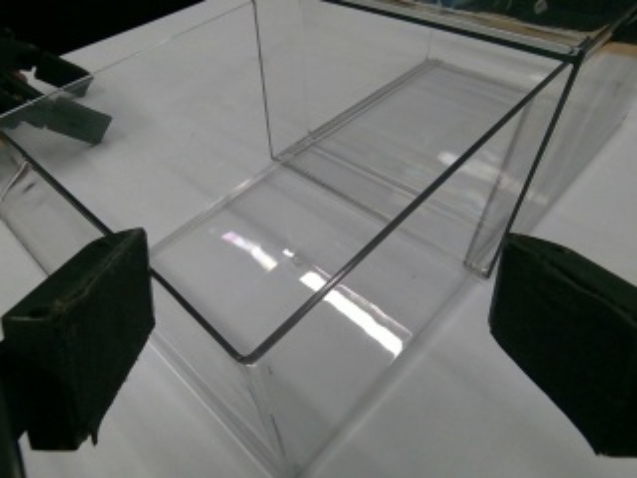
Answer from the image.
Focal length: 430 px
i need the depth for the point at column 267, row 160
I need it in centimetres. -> Approx. 28.9 cm.
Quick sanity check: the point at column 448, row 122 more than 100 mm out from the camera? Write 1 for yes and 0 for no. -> 1
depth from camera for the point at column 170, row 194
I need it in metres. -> Approx. 0.265 m.
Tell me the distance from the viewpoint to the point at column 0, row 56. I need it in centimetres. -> Approx. 29.7 cm.
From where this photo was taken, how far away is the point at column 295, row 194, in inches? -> Approx. 10.5 in.
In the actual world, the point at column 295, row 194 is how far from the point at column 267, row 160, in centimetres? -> Approx. 3.9 cm.
